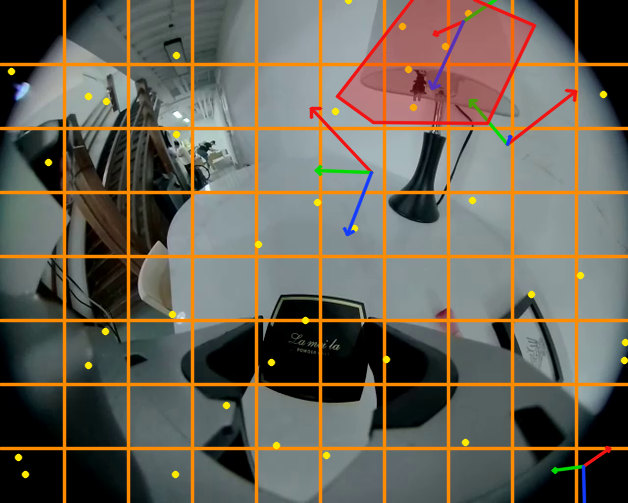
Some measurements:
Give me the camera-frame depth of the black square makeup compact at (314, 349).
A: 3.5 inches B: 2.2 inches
A
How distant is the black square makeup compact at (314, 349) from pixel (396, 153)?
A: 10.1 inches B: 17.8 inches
B
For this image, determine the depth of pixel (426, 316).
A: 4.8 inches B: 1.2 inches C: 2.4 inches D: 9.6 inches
A
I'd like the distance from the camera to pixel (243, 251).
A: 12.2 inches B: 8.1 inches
B
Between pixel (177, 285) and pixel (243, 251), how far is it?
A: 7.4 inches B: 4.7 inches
B
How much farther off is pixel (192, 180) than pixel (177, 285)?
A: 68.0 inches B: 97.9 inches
B
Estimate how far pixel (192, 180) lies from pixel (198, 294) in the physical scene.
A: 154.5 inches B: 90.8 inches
A
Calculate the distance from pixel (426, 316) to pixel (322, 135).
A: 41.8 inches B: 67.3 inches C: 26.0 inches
C
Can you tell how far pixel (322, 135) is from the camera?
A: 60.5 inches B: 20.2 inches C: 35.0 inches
B
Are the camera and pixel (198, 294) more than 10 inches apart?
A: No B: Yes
A
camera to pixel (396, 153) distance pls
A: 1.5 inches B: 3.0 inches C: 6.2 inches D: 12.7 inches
D
